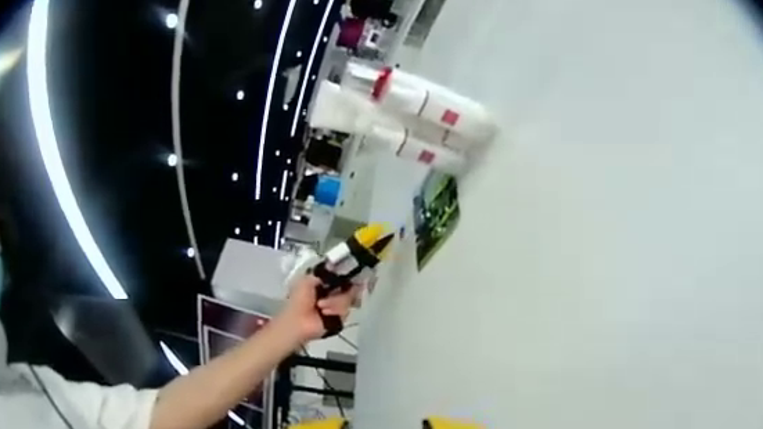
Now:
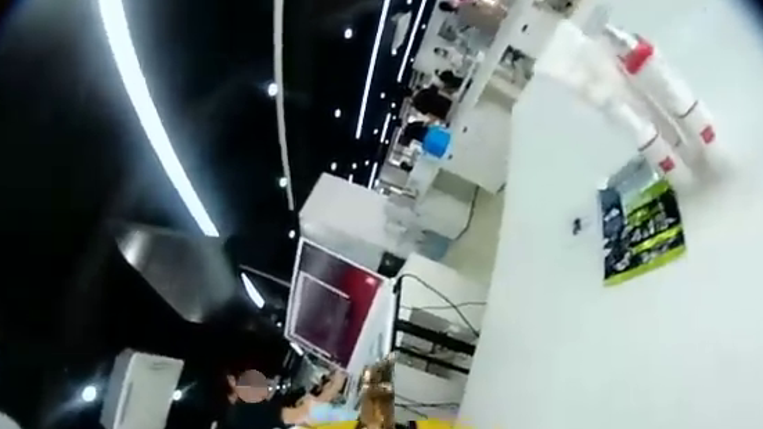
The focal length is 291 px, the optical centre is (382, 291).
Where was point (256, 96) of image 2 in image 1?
[157, 167]
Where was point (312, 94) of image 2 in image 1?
[208, 160]
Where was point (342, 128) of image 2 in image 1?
[242, 191]
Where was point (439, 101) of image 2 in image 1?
[331, 151]
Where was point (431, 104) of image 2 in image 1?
[323, 155]
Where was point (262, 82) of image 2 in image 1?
[162, 153]
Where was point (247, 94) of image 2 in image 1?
[148, 166]
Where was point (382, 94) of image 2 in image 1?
[277, 152]
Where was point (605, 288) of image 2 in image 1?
[419, 272]
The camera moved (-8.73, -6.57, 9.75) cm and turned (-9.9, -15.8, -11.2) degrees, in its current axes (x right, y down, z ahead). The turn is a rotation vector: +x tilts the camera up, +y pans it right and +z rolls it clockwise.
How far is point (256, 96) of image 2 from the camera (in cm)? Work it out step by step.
Same point in image 1: (157, 167)
Lens distortion: too large to triangulate
Depth: about 239.3 cm
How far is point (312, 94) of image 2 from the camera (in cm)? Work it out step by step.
Same point in image 1: (208, 160)
Lens distortion: too large to triangulate
Depth: about 330.3 cm
